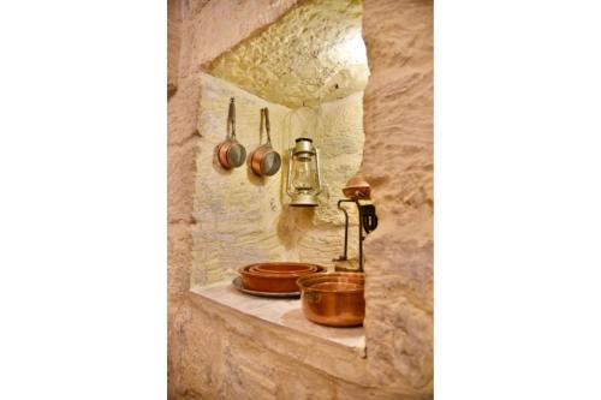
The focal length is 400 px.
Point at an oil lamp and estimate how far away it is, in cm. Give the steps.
Location: (304, 173)
Endpoints: (303, 206), (304, 137)
Size in the image = √((304 - 303)² + (206 - 137)²) = 69 px
Actual size ≈ 25.0 cm
Distance = focal length × actual size / size in the image = 400 × 25.0 / 69 = 144.9 cm
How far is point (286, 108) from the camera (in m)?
1.499
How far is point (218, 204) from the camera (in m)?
1.273
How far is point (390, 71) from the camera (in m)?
0.719
